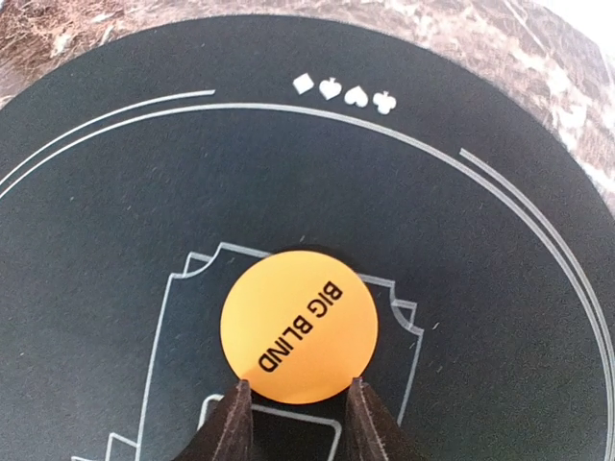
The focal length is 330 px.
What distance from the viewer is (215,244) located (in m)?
0.106

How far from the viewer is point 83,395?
93 millimetres

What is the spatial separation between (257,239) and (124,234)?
48 millimetres

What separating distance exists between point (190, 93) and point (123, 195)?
0.154 ft

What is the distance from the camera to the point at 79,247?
103 mm

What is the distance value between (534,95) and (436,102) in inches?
2.57

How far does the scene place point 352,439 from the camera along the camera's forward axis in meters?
0.087

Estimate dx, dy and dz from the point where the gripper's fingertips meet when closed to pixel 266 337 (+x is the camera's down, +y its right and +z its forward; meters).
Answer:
(-0.019, -0.010, 0.004)

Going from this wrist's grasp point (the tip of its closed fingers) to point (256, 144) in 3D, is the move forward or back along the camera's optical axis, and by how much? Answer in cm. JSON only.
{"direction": "forward", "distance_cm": 2.0}

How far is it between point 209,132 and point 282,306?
2.65 inches

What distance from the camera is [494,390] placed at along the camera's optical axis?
9.9 cm

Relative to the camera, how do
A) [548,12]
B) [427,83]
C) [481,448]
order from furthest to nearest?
1. [548,12]
2. [427,83]
3. [481,448]

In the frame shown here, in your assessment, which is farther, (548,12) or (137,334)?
(548,12)

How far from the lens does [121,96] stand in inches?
4.58

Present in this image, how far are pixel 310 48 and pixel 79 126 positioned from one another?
0.104 metres

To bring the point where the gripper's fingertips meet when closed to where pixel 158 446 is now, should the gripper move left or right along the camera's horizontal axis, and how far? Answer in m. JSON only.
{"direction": "left", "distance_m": 0.050}

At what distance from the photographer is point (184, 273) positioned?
10.3cm

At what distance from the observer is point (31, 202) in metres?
0.106

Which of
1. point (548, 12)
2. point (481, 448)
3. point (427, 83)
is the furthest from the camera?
point (548, 12)

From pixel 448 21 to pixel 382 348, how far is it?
15.8 centimetres

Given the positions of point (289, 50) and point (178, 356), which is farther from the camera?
point (289, 50)

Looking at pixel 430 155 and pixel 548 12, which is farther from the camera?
pixel 548 12

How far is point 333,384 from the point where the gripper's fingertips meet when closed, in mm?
11

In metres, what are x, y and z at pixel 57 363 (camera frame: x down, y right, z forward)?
(0.050, -0.091, 0.094)

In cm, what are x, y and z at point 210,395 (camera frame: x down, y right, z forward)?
(5.3, -2.9, 9.6)

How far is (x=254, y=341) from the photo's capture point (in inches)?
3.83

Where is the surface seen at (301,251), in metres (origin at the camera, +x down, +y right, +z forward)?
(0.006, 0.001, 0.104)
